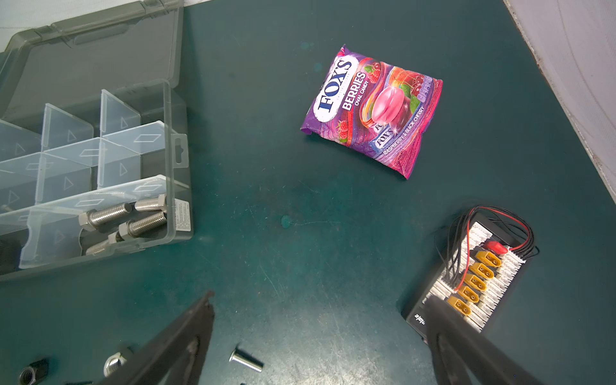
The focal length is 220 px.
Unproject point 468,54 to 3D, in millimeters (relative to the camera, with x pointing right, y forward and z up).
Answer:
(217, 314, 181)

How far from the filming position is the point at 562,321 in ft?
0.748

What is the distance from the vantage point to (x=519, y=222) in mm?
238

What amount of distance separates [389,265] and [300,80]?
0.882 ft

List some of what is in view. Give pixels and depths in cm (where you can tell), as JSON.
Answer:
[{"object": "slim silver screw", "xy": [245, 362], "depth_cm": 23.8}, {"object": "silver nut", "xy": [115, 365]}]

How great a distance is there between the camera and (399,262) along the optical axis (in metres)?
0.253

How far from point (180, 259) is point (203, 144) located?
0.147 metres

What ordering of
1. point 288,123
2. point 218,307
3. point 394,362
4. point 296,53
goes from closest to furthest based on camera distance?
1. point 394,362
2. point 218,307
3. point 288,123
4. point 296,53

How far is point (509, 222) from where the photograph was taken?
0.812ft

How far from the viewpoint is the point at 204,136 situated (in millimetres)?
311

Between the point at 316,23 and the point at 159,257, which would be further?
the point at 316,23

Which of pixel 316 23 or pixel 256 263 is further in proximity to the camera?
pixel 316 23

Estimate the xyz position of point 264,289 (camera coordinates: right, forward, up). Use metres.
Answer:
(-0.063, 0.255, -0.114)

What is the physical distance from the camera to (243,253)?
0.875 ft

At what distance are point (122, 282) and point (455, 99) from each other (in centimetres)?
48.6

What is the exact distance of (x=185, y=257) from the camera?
10.65 inches

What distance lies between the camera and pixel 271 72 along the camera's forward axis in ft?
1.081

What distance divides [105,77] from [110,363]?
0.378 meters
